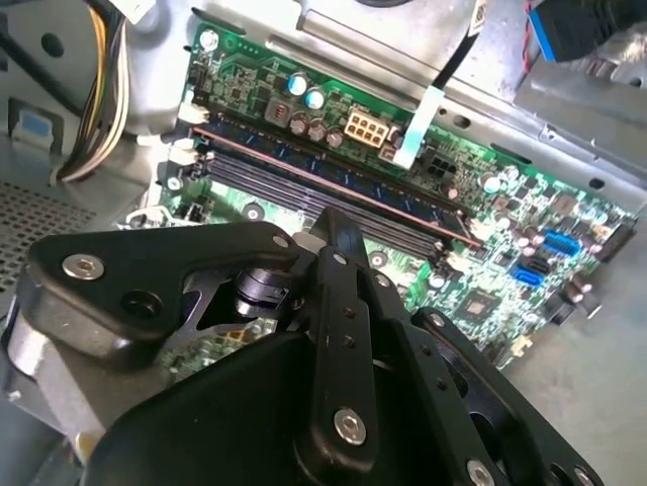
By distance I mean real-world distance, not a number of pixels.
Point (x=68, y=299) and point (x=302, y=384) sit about 42 millimetres from each other.
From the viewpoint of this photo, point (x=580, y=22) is 134 millimetres away.
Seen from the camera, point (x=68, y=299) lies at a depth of 63 millimetres.
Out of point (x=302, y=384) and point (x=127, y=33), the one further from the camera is point (x=127, y=33).
